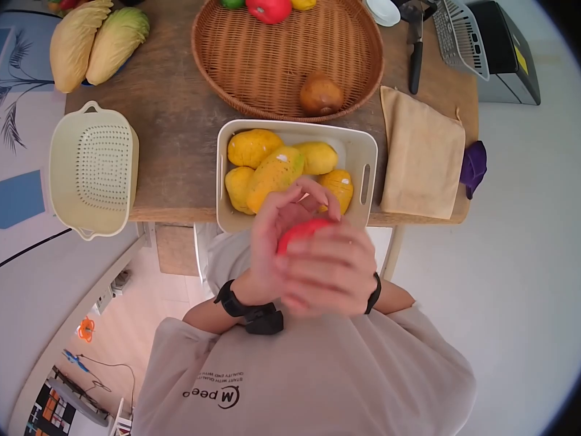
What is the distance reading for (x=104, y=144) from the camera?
315 mm

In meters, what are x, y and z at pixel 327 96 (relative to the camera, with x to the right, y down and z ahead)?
(0.060, -0.188, 0.307)

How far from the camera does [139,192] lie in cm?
35.7

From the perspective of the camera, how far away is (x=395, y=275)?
1437 millimetres

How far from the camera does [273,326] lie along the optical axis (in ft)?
0.880

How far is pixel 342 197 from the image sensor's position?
1.252ft

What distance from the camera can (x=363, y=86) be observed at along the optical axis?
1.231 ft

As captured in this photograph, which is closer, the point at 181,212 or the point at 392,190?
the point at 181,212

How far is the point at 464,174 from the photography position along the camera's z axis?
0.469 meters

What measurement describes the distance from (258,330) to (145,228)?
46.72 inches

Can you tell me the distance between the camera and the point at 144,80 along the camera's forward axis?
0.295 m

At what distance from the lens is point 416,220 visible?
51.1cm

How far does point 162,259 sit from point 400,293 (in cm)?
116.5

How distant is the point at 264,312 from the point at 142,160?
0.341m

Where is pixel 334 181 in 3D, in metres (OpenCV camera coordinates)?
(0.075, -0.061, 0.371)

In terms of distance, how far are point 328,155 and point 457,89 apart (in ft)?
1.486

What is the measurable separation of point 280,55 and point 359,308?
1.358ft

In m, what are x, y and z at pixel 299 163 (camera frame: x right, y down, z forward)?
(0.013, -0.076, 0.308)

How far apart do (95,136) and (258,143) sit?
0.354m
